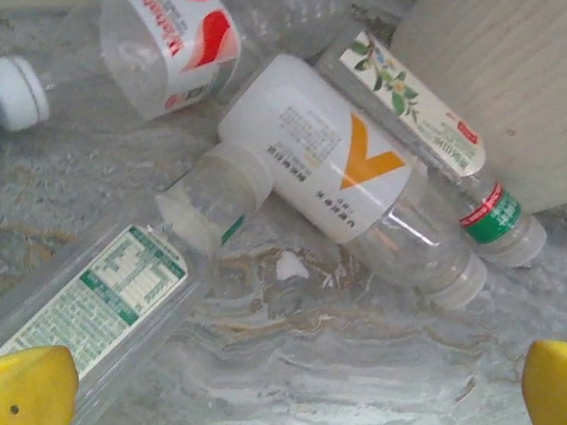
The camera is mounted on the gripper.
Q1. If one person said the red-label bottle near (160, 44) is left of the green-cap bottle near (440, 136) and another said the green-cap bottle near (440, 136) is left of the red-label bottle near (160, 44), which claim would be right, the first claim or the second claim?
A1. the first claim

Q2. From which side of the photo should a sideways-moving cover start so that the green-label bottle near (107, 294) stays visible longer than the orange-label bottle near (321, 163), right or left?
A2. right

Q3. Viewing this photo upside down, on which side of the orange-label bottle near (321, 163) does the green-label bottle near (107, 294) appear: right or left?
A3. right

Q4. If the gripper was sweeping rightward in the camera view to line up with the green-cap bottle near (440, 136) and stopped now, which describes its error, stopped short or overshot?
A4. stopped short

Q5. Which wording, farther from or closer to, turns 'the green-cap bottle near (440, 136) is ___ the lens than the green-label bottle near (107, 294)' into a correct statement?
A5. farther from

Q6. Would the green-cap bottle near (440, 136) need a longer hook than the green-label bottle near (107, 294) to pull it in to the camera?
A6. yes

